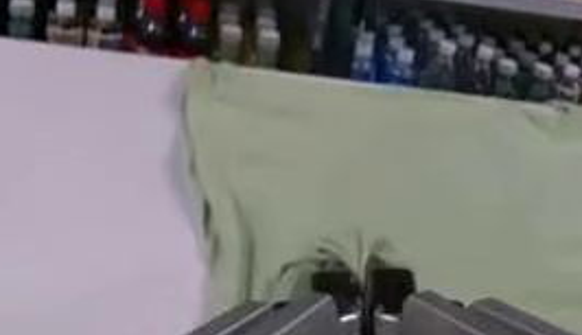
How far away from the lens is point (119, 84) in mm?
506

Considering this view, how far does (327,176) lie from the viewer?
1.456ft

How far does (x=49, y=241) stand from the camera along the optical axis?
35.1cm

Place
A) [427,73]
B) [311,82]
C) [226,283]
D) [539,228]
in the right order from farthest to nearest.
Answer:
[427,73] > [311,82] > [539,228] > [226,283]

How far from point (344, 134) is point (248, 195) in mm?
116

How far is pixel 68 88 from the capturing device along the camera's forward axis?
19.13 inches

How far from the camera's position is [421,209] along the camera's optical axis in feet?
1.406

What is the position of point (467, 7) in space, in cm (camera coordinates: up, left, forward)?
(35.8, -39.7, 157.5)

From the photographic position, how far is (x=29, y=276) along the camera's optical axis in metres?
0.328

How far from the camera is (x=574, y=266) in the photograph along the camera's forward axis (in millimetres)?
404

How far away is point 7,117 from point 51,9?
0.895 metres

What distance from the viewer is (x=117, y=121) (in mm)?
462

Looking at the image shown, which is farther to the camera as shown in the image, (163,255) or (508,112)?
(508,112)

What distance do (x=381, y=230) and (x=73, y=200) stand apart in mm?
166

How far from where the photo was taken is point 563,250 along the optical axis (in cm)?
41.7

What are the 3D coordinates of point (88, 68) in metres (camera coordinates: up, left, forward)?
(0.071, 0.145, 0.518)

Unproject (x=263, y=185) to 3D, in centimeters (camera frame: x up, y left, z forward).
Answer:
(-0.9, 1.5, 42.0)

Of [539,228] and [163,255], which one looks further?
[539,228]

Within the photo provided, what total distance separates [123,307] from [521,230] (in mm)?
237

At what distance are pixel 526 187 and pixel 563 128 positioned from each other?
0.408 feet

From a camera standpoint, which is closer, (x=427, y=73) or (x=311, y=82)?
(x=311, y=82)

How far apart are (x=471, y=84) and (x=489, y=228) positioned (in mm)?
1026

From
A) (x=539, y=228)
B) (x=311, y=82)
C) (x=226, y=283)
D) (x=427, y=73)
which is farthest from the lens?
(x=427, y=73)
